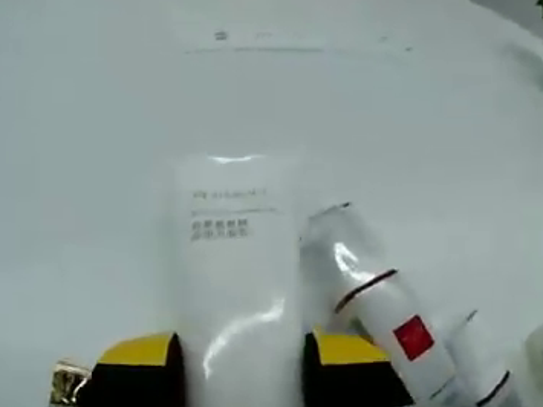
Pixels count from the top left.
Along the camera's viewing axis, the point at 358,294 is 12.7 centimetres out.
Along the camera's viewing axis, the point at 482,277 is 17.6 centimetres out.
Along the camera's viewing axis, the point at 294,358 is 9.8 centimetres out.
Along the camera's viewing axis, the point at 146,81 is 22.5 centimetres out.
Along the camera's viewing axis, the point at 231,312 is 10.4 centimetres out.
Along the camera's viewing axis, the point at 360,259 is 13.6 centimetres out.
